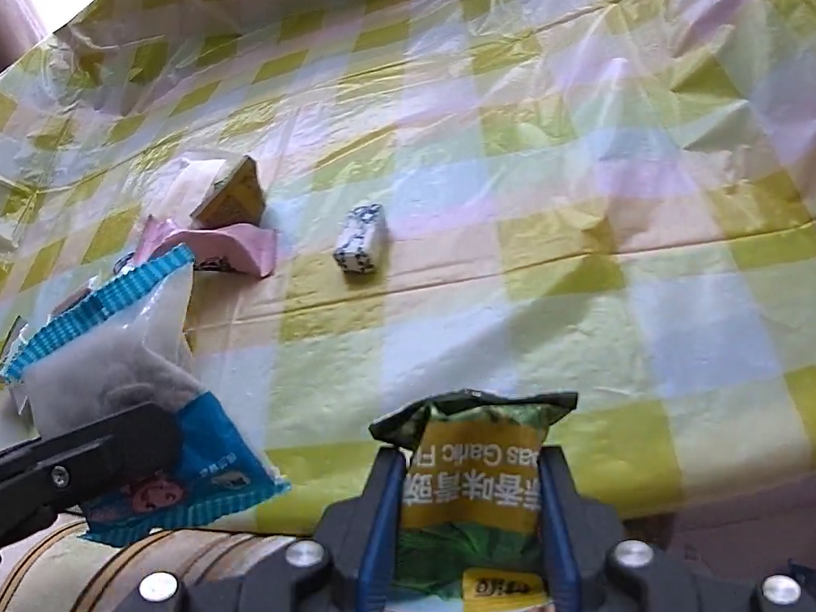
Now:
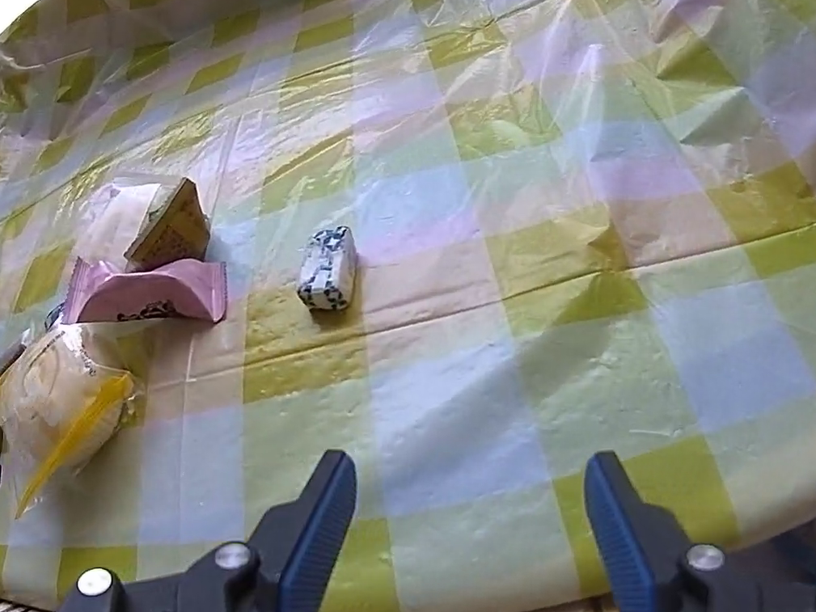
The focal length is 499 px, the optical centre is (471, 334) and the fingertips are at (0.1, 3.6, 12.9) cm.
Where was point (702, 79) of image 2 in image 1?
[710, 92]
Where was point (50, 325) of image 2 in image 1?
[118, 271]
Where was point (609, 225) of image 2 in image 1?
[604, 217]
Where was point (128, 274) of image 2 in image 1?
[192, 230]
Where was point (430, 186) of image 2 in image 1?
[457, 176]
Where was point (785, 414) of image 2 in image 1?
[744, 390]
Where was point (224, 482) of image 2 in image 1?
[253, 406]
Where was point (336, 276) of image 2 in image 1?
[367, 244]
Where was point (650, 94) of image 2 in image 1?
[660, 105]
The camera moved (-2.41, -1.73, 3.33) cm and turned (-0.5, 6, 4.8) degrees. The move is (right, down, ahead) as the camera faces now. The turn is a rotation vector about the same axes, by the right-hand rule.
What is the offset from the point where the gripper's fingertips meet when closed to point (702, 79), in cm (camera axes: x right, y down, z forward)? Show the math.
Match in image 1: (710, 92)
Lens distortion: large, but it has little effect on this depth
Corrected for the turn = (710, 92) rotated by (0.5, -6, -4.8) degrees = (629, 80)
Disparity in x = 629 - 702 = -73 px
Pixels from centre = 629 - 471 = 158 px
Depth = (focal length * move right - pixels from centre * move ahead) / disparity = (499 * (-2.41) - 158 * 3.33) / (-73) = (-1202.59 - 526.14) / (-73) = -1728.73 / (-73) = 23.7 cm
Right of the camera ~ 13.3 cm
Down from the camera ~ -14.7 cm
From the fingertips = (right, down, depth) - fingertips = (13.3, -14.7, 23.7) - (0.1, 3.6, 12.9) = (13.2, -18.3, 10.8) cm
If I closed now, would that point be between the fingertips? no
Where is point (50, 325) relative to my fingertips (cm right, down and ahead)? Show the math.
Match in image 1: (118, 271)
Lens distortion: too large to triangulate
Depth ~ 18.6 cm
Right of the camera ~ -21.4 cm
Down from the camera ~ -0.5 cm
From the fingertips = (right, down, depth) - fingertips = (-21.4, -0.5, 18.6) - (0.1, 3.6, 12.9) = (-21.5, -4.1, 5.7) cm
If I closed now, would that point be between the fingertips? no
